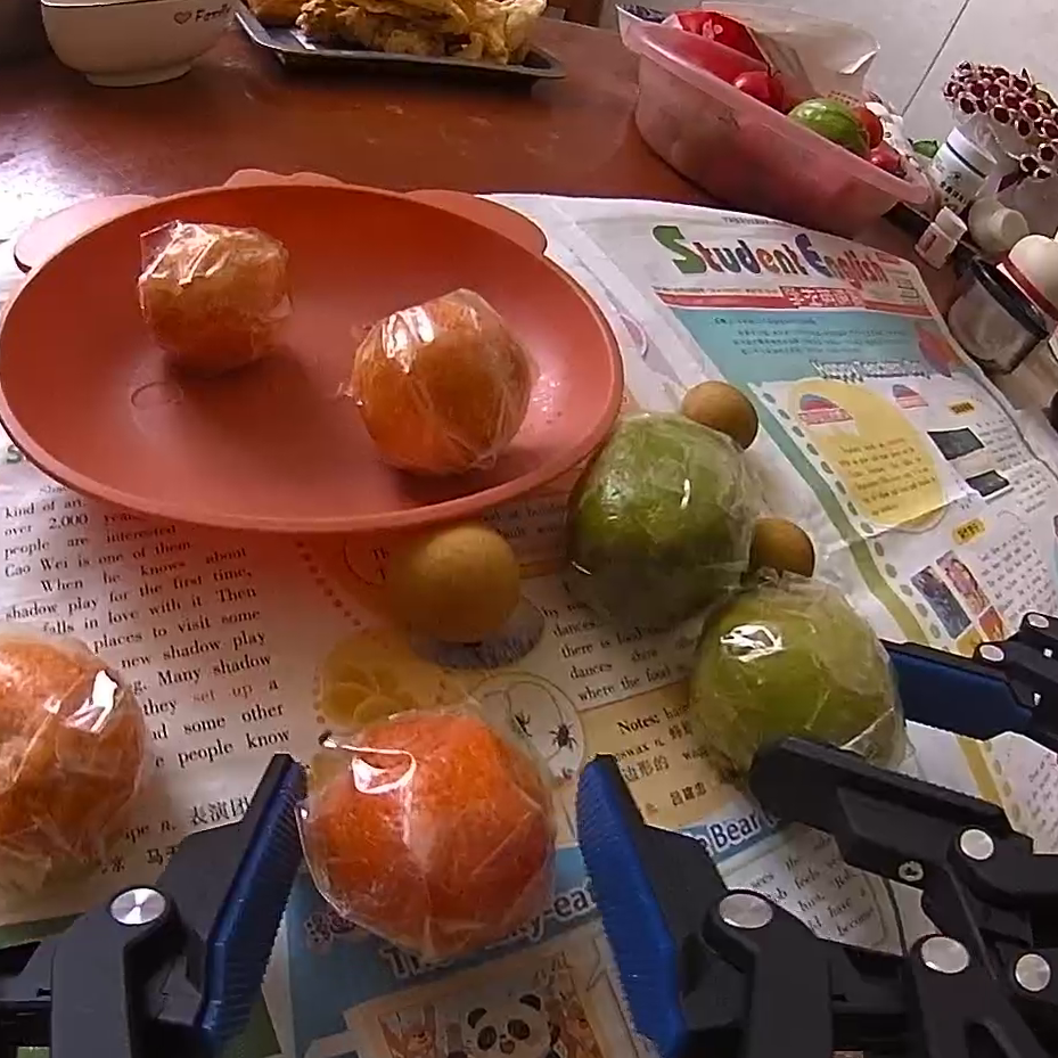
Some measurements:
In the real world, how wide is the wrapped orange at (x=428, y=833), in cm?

3.7

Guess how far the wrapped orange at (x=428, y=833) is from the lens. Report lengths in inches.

3.6

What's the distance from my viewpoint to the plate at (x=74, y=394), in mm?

144

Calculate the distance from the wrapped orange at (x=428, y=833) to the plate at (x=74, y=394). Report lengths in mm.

128

